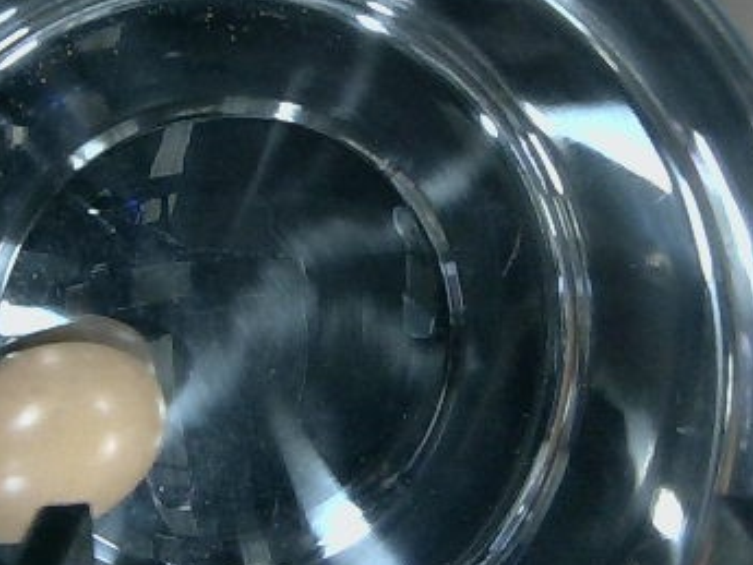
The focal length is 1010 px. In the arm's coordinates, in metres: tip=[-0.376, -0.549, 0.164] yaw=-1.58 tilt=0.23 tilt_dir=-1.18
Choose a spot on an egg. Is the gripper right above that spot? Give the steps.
Egg: pixel (60, 424)
Going straight down, the gripper lands at: (259, 352)
Offset right in the image ≈ -0.056 m
Offset up in the image ≈ -0.011 m
Image right, in the arm's axes = (cos(yaw), sin(yaw)) = (cos(-1.58), sin(-1.58)) = (-0.009, -1.000)
Image up, in the arm's axes = (-sin(yaw), cos(yaw)) = (1.000, -0.009)
Move = offset right * image right + offset up * image up = -0.056 * (-0.009, -1.000) + (-0.011) * (1.000, -0.009) = (-0.010, 0.056) m
Goal = tip + move = (-0.376, -0.549) + (-0.010, 0.056) = (-0.386, -0.493) m
Distance to move = sqrt((-0.010)^2 + 0.056^2) = 0.057 m
Lined up (within 0.02 m)? 0.057 >= 0.02, so no
